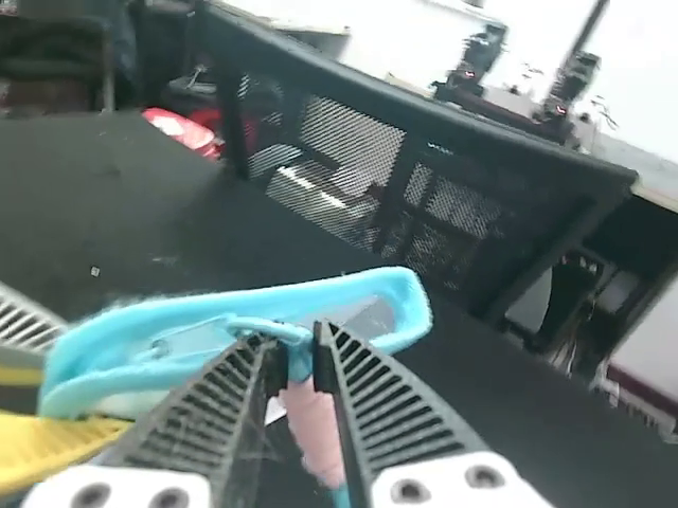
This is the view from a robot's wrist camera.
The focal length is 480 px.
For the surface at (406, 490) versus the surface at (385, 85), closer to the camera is the surface at (406, 490).
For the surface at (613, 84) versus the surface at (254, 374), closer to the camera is the surface at (254, 374).
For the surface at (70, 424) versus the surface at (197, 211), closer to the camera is the surface at (70, 424).
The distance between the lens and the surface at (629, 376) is 137.6 cm.
